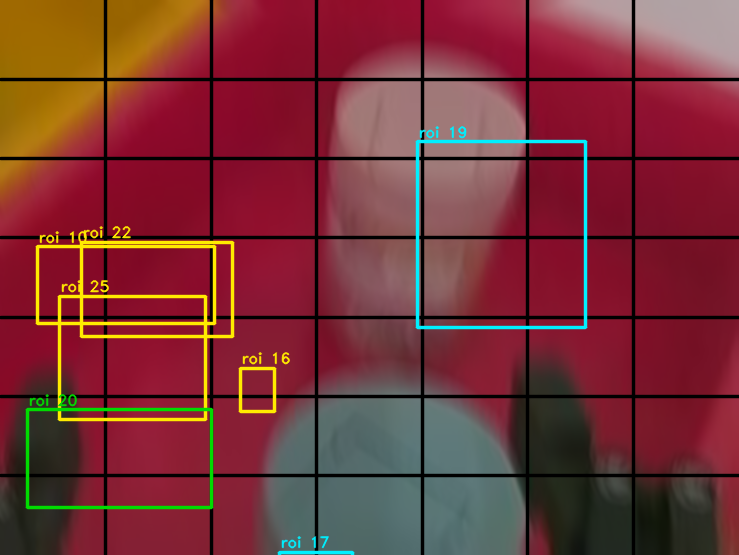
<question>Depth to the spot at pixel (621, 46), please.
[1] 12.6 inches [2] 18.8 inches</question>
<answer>1</answer>
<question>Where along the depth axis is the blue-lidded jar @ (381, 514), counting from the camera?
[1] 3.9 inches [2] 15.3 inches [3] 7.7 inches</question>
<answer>3</answer>
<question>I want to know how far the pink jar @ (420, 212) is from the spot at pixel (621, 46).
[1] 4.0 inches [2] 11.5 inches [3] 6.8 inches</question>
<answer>1</answer>
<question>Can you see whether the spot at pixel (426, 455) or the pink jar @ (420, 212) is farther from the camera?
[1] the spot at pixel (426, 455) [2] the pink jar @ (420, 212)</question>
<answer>2</answer>
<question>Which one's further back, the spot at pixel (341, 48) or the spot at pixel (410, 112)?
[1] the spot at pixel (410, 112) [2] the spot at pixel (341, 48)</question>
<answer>2</answer>
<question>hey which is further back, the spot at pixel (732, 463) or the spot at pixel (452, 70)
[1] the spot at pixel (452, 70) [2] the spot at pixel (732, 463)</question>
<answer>1</answer>
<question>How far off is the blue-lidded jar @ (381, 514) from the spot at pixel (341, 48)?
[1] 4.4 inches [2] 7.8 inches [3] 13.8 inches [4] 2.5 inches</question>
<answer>2</answer>
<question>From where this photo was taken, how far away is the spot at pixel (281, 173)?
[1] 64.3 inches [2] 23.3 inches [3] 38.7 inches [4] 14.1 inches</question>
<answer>4</answer>
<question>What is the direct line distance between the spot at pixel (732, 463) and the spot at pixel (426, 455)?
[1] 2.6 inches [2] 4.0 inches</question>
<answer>1</answer>
